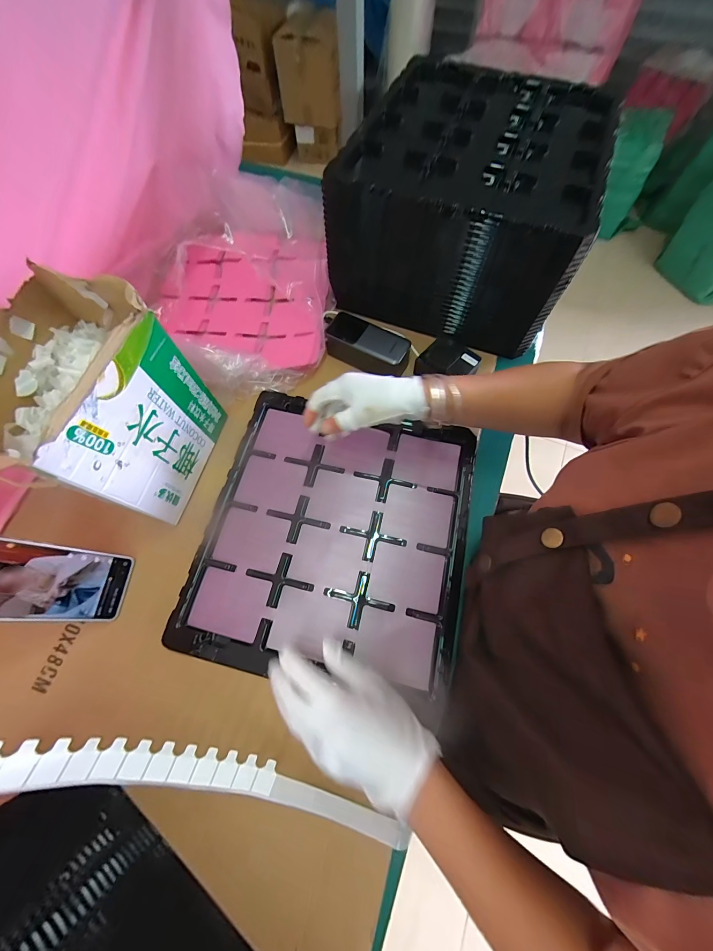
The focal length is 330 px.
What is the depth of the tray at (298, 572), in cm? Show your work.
Edge pixels: (188, 570), (456, 627)
Actual size ~ 36.3 cm
Size in pixels = sqrt((456 - 188)**2 + (627 - 570)**2) = 274 px
Depth = focal length * actual size / size in pixels = 330 * 36.3 / 274 = 43.7 cm
